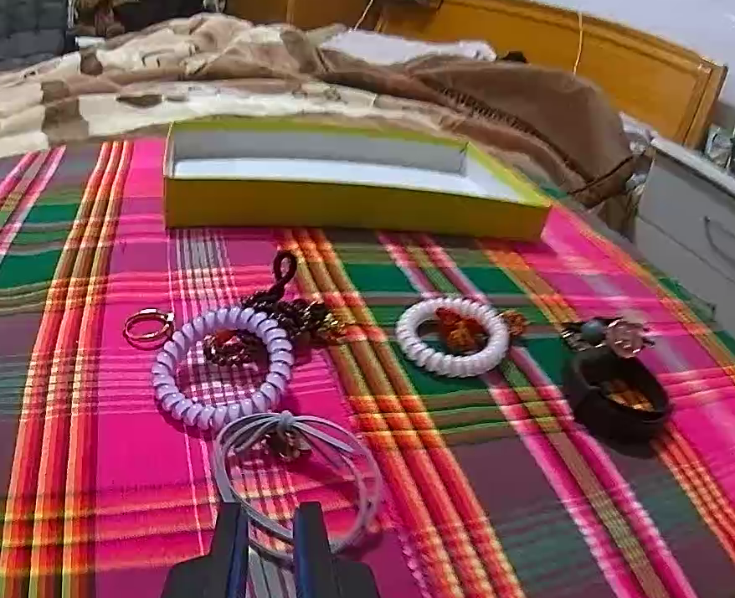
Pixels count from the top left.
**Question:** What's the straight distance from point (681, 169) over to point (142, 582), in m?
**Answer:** Close to 1.055 meters.

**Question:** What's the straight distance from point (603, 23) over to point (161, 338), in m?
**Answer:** Close to 1.588 meters.

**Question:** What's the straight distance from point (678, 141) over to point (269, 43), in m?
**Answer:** Close to 1.120 meters.

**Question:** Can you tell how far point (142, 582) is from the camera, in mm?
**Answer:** Depth: 118 millimeters.

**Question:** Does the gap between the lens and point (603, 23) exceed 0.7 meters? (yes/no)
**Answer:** Yes.

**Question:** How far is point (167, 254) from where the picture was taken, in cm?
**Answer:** About 27.5 centimeters from the camera.

